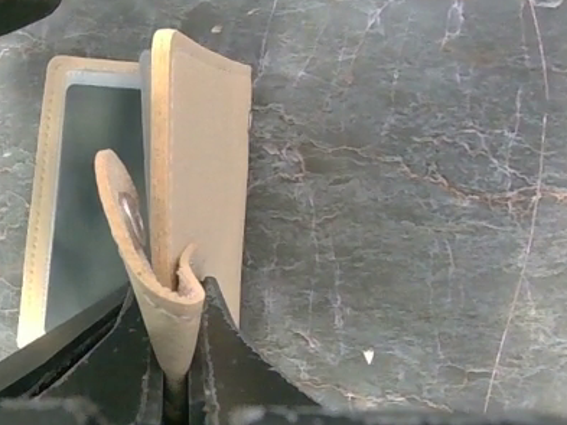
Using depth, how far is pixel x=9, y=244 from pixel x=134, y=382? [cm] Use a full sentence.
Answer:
The estimated distance from pixel x=134, y=382 to pixel x=9, y=244 is 16 cm.
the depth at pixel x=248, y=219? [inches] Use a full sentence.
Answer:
Pixel x=248, y=219 sits 8 in from the camera.
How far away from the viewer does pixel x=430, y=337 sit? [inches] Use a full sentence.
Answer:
Measured from the camera, pixel x=430, y=337 is 7 in away.
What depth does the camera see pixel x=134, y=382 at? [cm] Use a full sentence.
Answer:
In this image, the depth of pixel x=134, y=382 is roughly 8 cm.
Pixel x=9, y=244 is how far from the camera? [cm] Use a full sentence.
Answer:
The camera is separated from pixel x=9, y=244 by 22 cm.
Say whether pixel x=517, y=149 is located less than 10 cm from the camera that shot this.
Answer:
no
